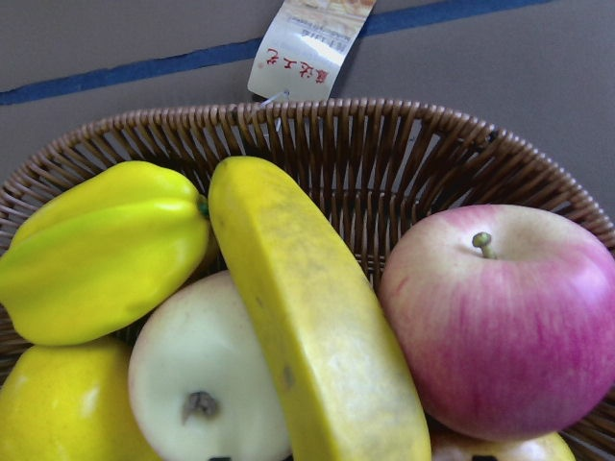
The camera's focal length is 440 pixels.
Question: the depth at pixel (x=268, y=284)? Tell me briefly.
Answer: Roughly 145 millimetres.

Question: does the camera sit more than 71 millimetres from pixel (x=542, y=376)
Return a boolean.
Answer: true

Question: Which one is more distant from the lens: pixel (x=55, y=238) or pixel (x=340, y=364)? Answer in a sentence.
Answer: It's pixel (x=55, y=238).

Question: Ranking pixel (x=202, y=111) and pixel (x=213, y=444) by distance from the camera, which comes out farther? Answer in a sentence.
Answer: Pixel (x=202, y=111) lies farther out.

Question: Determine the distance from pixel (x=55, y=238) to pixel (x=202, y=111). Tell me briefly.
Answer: Roughly 77 millimetres.

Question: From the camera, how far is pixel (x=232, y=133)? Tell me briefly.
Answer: 196 millimetres.

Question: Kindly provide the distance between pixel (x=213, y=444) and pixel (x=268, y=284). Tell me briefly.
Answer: 62 millimetres

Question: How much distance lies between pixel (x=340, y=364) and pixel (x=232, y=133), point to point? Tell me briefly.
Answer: About 113 millimetres.

